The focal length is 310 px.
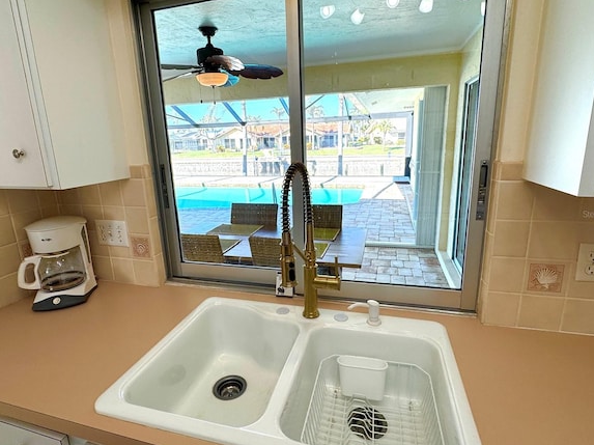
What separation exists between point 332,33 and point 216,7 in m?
0.59

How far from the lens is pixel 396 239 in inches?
64.8

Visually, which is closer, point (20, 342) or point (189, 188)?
point (20, 342)

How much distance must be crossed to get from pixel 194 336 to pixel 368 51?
178cm

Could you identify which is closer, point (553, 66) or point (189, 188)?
point (553, 66)

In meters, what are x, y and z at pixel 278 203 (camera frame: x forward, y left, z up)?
(1.38, 0.08, 0.08)

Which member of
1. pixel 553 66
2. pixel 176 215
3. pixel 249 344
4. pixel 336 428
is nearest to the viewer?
pixel 553 66

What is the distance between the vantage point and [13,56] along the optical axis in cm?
82

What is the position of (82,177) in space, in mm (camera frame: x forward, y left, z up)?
(988, 695, 145)

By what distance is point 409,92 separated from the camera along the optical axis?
1584 mm

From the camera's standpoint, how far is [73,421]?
679mm

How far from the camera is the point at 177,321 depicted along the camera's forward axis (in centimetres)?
105

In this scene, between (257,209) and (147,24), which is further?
(257,209)

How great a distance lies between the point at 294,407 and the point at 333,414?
192mm

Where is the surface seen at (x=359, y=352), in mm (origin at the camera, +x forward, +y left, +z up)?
(970, -190, -396)

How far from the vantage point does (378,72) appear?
176cm

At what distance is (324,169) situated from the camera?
133 centimetres

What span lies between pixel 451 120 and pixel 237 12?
1.05m

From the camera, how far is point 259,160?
1.44 m

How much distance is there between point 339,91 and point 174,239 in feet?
3.22

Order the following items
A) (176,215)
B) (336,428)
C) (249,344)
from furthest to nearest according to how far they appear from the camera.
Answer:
(176,215), (249,344), (336,428)

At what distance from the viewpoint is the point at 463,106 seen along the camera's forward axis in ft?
4.24

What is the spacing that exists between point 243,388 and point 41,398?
1.71 feet
